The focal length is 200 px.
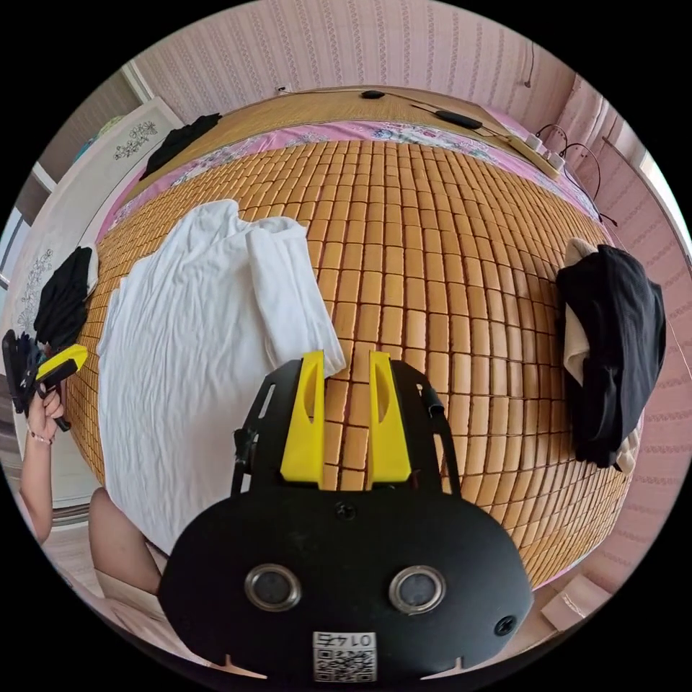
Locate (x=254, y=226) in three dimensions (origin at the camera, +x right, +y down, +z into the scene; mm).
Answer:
(-133, -179, 235)

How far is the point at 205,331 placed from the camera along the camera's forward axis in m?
0.214

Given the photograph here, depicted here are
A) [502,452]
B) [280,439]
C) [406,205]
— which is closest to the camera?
[280,439]

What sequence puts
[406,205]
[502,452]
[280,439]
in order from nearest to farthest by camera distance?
[280,439] < [502,452] < [406,205]

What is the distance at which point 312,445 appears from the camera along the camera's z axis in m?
0.066

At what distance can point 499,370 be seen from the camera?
17.5cm

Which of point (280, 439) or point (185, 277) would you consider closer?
point (280, 439)

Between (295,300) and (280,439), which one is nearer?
(280,439)

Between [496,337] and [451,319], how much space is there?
5.6 cm

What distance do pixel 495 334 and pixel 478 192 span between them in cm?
25.0

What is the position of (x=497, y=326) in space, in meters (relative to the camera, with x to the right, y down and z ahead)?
(0.163, -0.029, 0.184)

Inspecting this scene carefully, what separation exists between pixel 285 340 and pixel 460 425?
0.186 meters

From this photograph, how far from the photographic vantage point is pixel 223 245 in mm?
239

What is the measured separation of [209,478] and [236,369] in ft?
0.441

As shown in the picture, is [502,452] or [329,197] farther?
[329,197]

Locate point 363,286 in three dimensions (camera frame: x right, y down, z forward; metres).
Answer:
(0.017, -0.071, 0.207)

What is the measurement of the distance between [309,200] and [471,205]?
0.791 ft

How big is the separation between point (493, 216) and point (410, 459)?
344 mm

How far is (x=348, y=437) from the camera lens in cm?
17.6

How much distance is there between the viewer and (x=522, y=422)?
0.528 feet

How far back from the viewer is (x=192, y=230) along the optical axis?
9.98 inches

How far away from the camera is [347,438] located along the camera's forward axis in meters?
0.175

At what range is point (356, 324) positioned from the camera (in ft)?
0.654
